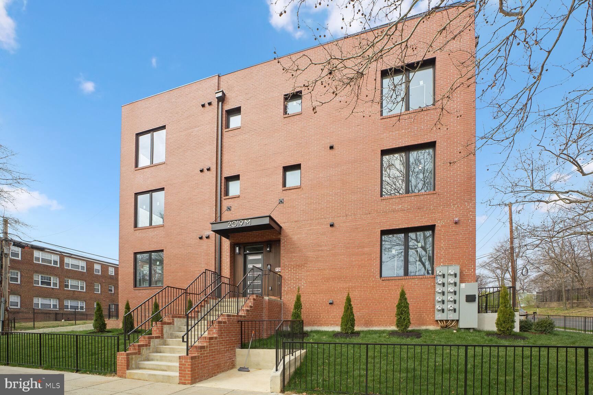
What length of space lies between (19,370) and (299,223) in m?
8.89

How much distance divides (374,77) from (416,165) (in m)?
3.40

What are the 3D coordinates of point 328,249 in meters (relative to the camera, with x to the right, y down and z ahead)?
(1.10, 1.77, 13.44)

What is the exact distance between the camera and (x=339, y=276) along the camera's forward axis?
43.0 feet

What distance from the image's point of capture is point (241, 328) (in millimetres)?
10188

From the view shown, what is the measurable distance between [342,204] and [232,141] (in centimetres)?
527

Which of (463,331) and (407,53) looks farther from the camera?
(407,53)

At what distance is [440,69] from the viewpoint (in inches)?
505

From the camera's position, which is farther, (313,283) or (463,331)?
(313,283)

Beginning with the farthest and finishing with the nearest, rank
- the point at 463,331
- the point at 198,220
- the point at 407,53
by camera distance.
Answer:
the point at 198,220 > the point at 407,53 > the point at 463,331

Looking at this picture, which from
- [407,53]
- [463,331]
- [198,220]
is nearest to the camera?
[463,331]

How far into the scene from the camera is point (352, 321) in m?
11.9

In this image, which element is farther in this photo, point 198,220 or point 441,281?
point 198,220

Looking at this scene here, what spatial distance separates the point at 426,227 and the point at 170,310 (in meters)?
9.67

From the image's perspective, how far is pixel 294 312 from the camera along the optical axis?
12.8m

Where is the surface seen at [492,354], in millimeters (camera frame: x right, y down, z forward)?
(4340, 3480, 8797)

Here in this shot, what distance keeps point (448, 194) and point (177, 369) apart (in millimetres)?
8996

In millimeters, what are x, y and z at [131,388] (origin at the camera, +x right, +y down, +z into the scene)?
(-3398, 3944, 8195)

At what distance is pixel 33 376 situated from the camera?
9227mm

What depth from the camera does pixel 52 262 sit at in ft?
129

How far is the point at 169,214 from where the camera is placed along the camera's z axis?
16562mm

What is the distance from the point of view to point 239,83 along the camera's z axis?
1603 cm

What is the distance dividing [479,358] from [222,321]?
600cm
